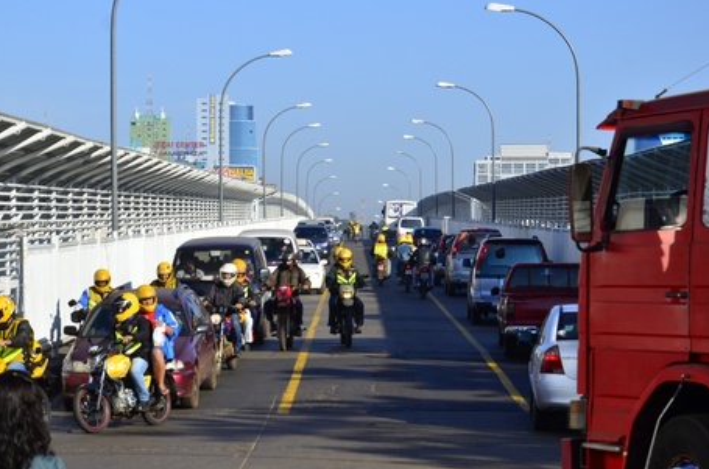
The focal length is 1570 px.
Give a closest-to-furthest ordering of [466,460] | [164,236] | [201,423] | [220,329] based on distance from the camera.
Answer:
[466,460]
[201,423]
[220,329]
[164,236]

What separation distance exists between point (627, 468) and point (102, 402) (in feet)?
26.9

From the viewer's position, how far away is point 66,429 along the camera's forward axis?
1689 cm

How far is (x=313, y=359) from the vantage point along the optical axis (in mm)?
25062

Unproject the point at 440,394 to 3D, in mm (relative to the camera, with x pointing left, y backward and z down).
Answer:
(-1089, -19910, 2040)

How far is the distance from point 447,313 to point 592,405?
27729 millimetres

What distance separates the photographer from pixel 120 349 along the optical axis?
1653 cm

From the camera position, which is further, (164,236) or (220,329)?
(164,236)

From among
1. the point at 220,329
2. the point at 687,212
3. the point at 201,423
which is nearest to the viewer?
the point at 687,212

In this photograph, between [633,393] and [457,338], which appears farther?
[457,338]

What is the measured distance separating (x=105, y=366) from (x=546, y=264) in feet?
36.7

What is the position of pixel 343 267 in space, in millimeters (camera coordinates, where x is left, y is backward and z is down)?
(185, -26620, 556)

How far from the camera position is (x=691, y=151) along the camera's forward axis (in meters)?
8.69

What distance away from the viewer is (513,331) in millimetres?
24624

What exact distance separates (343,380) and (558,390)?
6.20m

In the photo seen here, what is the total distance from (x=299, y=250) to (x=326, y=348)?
16.5 m

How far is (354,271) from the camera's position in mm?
26902

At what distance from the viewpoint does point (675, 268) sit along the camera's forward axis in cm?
874

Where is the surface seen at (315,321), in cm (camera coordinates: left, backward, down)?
(86, -3450, 192)

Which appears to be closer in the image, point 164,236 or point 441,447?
point 441,447

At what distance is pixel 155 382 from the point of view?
1669 cm

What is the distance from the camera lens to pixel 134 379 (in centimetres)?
1634

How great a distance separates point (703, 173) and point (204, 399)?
1188 centimetres
